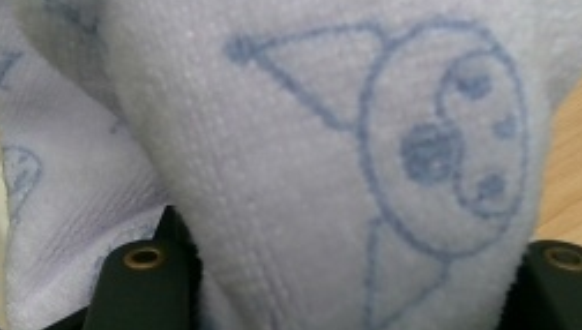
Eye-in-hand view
Compute the depth of the surface at <569, 213> in camera coordinates. Answer in inches. Reply in plain English.
The range from the camera to the surface at <569, 213> is 12.9 inches.
Compute the depth of the surface at <576, 305> in camera coordinates. Answer in inches. Reply in plain English.
The range from the camera to the surface at <576, 305> is 2.7 inches.
Compute the depth of the surface at <342, 86> in camera coordinates. Answer in inches. Reply in plain English.
The range from the camera to the surface at <342, 86> is 2.1 inches.
Compute the depth of the surface at <414, 3> in camera coordinates. Answer in inches. Reply in plain English.
The range from the camera to the surface at <414, 3> is 2.1 inches.
Compute the depth of the surface at <151, 287> in camera coordinates. Answer in inches. Reply in plain English.
The range from the camera to the surface at <151, 287> is 2.8 inches.
